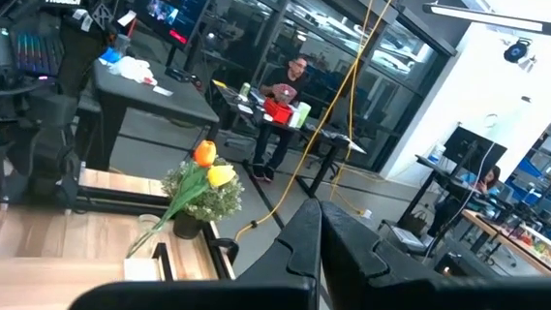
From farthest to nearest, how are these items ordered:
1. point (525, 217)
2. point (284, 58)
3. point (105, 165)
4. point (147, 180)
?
point (284, 58), point (525, 217), point (105, 165), point (147, 180)

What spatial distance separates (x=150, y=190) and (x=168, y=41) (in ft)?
1.976

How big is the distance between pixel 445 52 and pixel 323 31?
7.545 feet

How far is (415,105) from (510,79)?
145.1 centimetres

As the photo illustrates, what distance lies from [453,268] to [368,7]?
10.124ft

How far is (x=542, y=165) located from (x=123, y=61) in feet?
19.205

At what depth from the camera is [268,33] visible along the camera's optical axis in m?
3.666

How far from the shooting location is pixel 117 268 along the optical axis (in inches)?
18.07

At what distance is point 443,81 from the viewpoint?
5.018 metres

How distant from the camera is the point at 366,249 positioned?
0.068m

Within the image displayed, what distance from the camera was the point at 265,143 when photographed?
3214 millimetres

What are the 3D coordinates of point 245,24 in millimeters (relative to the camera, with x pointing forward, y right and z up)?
(3580, -335, 1476)

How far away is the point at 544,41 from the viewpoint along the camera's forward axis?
4.437 meters

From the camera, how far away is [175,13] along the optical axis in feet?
3.941

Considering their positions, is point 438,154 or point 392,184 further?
point 392,184

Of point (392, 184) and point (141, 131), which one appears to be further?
point (392, 184)

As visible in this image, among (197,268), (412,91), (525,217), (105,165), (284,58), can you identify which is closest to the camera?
(197,268)

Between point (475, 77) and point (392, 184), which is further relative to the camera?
point (392, 184)

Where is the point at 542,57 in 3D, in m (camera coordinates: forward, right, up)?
(4.491, 4.057, 1.480)

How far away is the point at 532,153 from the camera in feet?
15.361

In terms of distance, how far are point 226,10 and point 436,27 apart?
3.184m

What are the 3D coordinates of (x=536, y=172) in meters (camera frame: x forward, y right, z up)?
(4.661, 4.126, -0.282)

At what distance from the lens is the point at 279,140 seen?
325.4 cm
